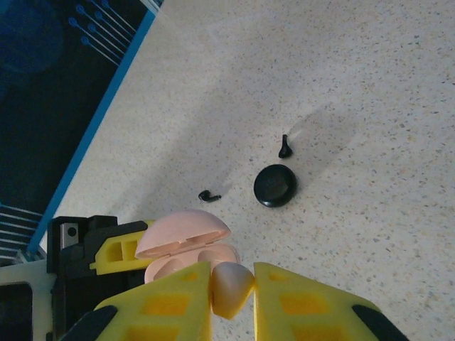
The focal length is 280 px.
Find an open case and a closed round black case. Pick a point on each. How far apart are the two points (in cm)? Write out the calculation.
Open case: pixel (186, 245), depth: about 13.6 cm
Closed round black case: pixel (275, 185), depth: about 30.0 cm
Offset across the image: about 7.4 cm
Depth offset = 30.0 - 13.6 = 16.4 cm
Total distance = sqrt(offset across the image^2 + depth offset^2) = sqrt(7.4^2 + 16.4^2) = 18.0 cm
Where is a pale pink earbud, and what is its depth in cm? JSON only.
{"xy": [231, 288], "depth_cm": 7.7}
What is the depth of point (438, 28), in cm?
28.1
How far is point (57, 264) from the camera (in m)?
0.172
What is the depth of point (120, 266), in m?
0.152
